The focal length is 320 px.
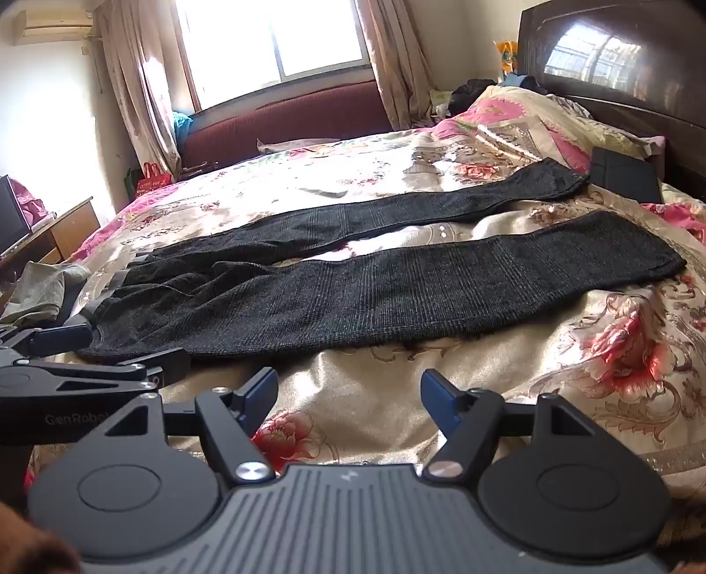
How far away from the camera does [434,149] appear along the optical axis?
0.817 metres

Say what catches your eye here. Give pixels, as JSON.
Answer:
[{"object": "wooden table", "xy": [66, 230]}]

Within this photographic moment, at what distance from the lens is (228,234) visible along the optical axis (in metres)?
0.611

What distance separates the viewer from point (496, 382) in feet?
0.742

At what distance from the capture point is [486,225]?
42.9 centimetres

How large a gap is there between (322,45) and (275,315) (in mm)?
2604

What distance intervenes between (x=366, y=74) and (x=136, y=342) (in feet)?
8.053

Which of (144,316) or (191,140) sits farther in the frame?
(191,140)

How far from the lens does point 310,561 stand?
0.035 metres

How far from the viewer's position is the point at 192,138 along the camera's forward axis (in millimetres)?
2173

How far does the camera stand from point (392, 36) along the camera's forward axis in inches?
68.60

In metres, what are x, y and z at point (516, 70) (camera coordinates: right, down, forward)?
(0.872, -1.168, 1.244)

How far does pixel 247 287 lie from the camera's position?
1.309 ft

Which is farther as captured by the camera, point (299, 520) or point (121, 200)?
point (121, 200)

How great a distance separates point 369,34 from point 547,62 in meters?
1.384

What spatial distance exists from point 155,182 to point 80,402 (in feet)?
8.914

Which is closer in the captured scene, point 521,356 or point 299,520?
point 299,520

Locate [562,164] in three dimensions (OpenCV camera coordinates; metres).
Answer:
(0.441, -0.272, 0.534)
